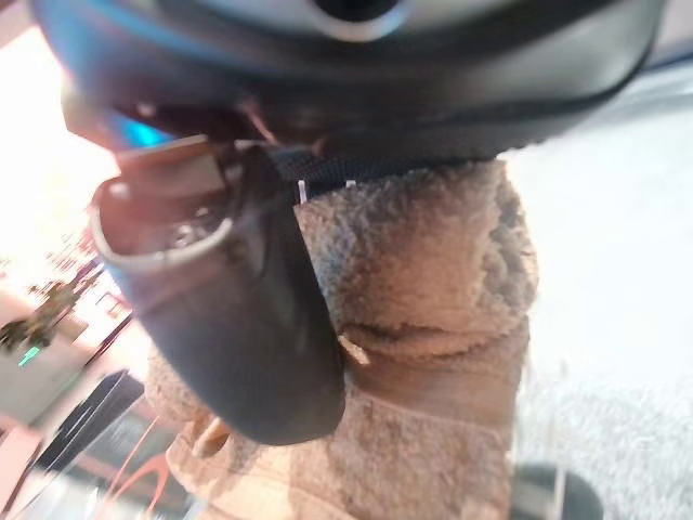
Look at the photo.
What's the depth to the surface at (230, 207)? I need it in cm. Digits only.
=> 6.0
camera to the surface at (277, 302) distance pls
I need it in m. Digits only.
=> 0.069
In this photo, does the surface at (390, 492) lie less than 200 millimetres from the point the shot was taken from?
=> Yes.
